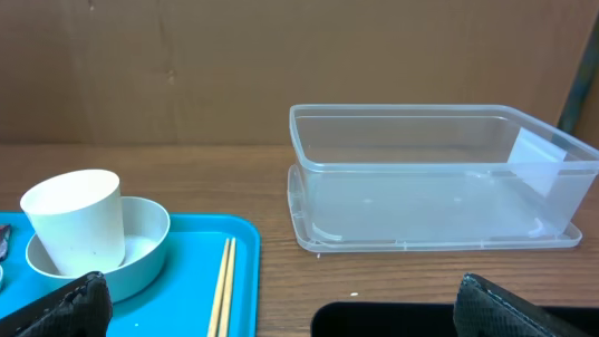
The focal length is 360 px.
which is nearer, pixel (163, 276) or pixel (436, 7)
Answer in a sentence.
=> When pixel (163, 276) and pixel (436, 7) are compared by distance to the camera, the closer is pixel (163, 276).
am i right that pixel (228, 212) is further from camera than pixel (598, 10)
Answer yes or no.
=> no
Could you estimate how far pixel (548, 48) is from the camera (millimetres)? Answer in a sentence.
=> Measured from the camera, pixel (548, 48) is 597 millimeters away.
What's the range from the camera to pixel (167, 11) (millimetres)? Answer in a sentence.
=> Looking through the camera, pixel (167, 11) is about 524 millimeters away.
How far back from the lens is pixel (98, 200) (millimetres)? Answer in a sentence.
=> Relative to the camera, pixel (98, 200) sits at a depth of 292 millimeters.
